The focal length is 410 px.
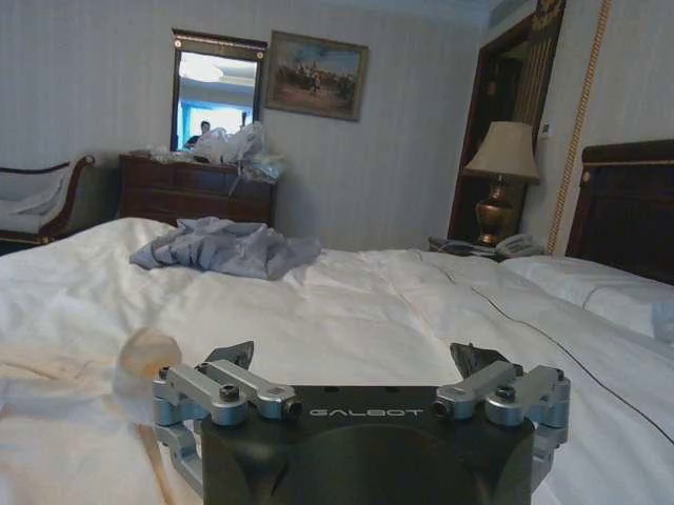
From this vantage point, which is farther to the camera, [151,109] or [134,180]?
[151,109]

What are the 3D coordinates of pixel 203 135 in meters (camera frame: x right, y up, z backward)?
(-1.012, 0.960, -3.272)

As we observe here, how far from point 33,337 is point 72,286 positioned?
0.231 metres

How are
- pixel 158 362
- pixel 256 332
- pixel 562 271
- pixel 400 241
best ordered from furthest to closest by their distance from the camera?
pixel 400 241 > pixel 562 271 > pixel 256 332 > pixel 158 362

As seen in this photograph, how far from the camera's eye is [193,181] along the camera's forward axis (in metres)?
3.083

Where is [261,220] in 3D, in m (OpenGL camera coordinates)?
(-0.534, 0.272, -3.177)

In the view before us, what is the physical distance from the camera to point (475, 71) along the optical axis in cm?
356.0

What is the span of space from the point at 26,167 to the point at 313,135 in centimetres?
241.9

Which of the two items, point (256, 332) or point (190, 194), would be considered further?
point (190, 194)

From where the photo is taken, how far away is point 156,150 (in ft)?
10.633

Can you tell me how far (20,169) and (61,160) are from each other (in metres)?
0.342

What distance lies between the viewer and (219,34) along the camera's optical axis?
3.357 m

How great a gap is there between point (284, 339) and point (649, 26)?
2094mm

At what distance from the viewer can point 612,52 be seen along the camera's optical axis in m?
1.948

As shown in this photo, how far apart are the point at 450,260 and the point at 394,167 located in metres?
2.294

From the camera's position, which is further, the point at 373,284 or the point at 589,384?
the point at 373,284

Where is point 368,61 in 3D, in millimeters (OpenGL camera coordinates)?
(312, 1650, -3485)

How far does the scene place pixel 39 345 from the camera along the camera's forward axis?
62.3 centimetres

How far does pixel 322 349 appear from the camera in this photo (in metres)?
0.728

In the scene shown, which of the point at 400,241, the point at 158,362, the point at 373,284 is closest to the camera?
the point at 158,362

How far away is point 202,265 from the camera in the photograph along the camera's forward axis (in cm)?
116.3

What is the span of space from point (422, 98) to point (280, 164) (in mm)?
1414

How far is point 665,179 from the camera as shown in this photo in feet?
5.043
